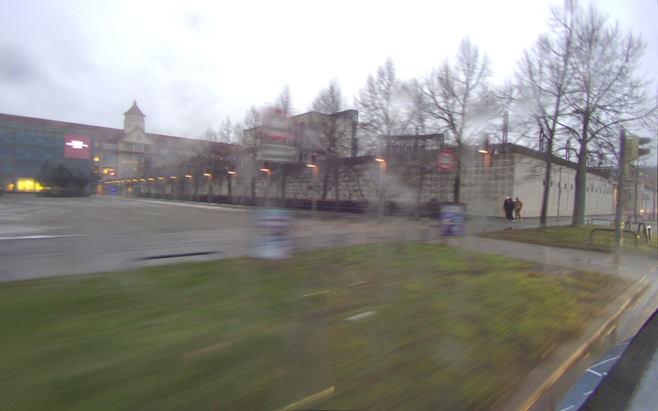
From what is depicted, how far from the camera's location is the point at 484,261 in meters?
7.67

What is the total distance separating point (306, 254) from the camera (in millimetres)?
7713

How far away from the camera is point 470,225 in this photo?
18.2m

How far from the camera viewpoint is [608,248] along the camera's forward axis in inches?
412

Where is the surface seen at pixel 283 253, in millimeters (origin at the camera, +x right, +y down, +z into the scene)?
(-923, 1136, 7722)

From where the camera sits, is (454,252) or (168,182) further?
(168,182)

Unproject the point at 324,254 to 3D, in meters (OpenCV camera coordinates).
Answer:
(0.00, 1.14, 7.60)

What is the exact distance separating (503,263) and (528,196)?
2736cm

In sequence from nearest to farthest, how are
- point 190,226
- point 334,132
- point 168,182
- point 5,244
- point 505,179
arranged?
point 5,244, point 190,226, point 334,132, point 505,179, point 168,182

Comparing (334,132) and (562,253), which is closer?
(562,253)

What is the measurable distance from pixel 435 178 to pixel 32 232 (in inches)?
1261

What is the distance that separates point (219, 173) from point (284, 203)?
80.4ft

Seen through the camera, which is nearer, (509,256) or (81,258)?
(81,258)

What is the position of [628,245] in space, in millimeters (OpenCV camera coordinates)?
(9332, 1296, 10455)

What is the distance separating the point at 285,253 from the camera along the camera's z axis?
7862mm

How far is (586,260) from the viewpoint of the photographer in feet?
28.3

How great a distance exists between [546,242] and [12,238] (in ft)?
51.9

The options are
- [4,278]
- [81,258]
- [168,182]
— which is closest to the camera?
[4,278]

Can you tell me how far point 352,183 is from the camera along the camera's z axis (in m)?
44.1

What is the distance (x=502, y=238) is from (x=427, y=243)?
4.17 meters

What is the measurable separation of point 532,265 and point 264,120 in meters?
6.56

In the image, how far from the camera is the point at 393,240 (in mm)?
9800

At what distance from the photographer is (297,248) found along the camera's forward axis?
8141mm
